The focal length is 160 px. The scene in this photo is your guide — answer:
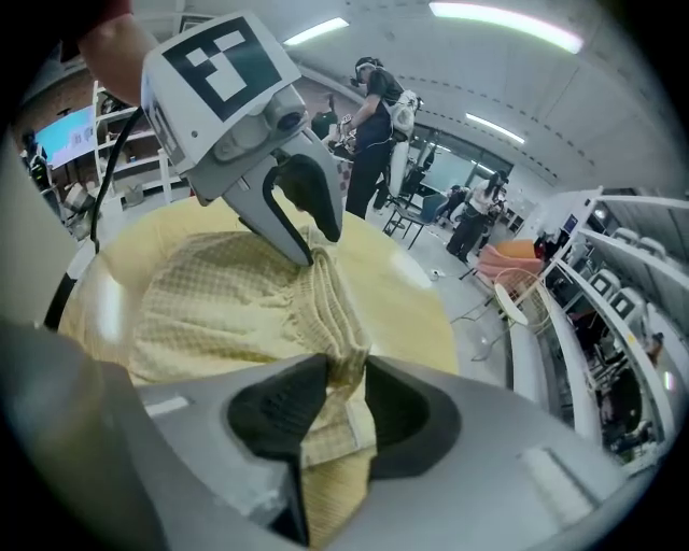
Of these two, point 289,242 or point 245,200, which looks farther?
point 289,242

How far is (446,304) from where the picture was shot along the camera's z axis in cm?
155.9

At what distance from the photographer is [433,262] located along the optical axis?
213.7cm

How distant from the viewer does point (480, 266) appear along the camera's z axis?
5.942 ft

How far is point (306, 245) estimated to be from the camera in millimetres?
147

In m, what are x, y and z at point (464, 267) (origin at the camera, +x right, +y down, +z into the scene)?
(2.014, -0.112, 2.376)

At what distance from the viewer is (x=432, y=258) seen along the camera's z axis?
2197 mm

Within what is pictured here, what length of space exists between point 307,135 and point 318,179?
4.1 cm

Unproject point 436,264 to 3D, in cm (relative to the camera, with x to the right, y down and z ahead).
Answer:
(129.8, -14.0, 212.6)

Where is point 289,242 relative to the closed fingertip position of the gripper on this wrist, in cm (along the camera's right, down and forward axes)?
(-4.2, -8.0, 2.8)

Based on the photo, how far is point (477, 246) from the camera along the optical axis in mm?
3139

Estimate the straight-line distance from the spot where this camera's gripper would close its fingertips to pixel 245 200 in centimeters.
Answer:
12.7

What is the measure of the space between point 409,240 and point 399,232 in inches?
8.17

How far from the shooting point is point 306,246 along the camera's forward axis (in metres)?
0.147

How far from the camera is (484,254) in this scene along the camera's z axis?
1.725m

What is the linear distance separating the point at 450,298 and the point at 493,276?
752 millimetres

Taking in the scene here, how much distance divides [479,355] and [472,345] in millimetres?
115

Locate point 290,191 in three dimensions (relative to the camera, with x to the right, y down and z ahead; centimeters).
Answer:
(-5.9, -8.9, 15.7)

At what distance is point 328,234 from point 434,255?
8.445 ft

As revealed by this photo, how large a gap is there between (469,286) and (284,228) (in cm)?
257.8

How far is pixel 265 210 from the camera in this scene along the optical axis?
11.2 cm
